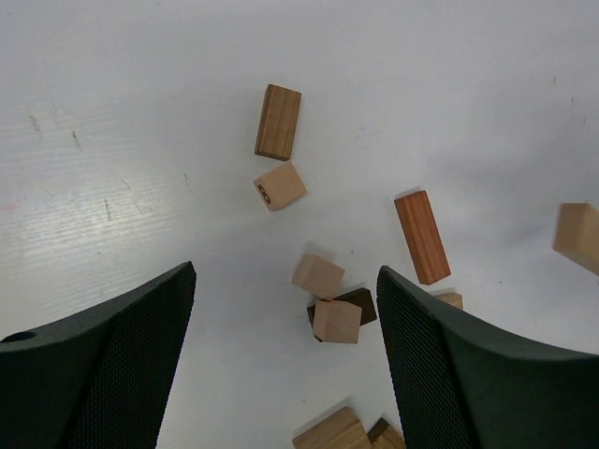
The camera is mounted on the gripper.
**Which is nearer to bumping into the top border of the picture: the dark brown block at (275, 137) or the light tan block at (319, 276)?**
the dark brown block

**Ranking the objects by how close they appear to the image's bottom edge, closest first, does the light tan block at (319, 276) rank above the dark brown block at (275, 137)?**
yes

